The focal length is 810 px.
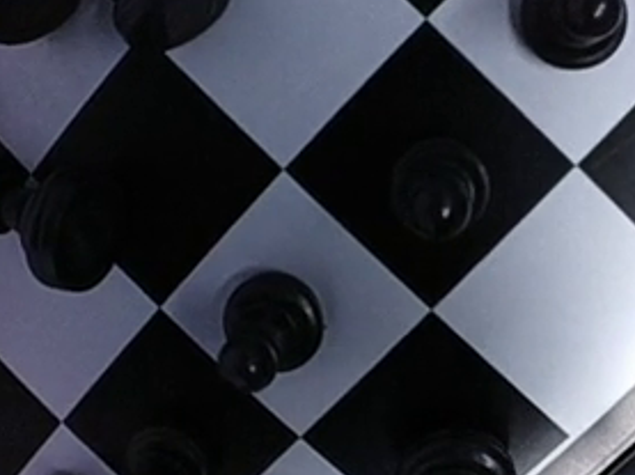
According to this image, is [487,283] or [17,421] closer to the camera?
[487,283]

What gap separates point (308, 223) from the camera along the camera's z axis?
126 millimetres

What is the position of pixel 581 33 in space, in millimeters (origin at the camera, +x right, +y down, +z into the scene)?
(37, -29, 108)

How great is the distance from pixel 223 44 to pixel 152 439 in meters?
0.07

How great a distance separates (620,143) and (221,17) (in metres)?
0.06

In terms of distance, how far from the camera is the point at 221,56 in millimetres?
123

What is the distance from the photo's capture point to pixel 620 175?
4.58 inches

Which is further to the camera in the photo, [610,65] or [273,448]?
[273,448]

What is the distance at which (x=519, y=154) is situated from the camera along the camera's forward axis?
0.389ft

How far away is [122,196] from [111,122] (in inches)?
0.49

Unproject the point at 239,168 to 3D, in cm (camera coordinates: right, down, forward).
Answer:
(-1.2, -1.1, 12.6)

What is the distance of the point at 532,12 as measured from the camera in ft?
0.37

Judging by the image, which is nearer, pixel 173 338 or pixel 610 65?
pixel 610 65

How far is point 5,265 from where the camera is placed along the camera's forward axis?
13.8 centimetres

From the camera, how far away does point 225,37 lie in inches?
4.83

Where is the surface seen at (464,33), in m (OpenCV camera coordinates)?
(0.021, -0.030, 0.116)

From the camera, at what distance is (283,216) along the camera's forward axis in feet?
0.41

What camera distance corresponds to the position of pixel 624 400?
0.12 metres

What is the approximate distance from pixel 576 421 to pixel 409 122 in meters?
0.06

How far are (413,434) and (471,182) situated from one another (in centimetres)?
4.3

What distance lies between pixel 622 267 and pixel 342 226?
4.4 cm
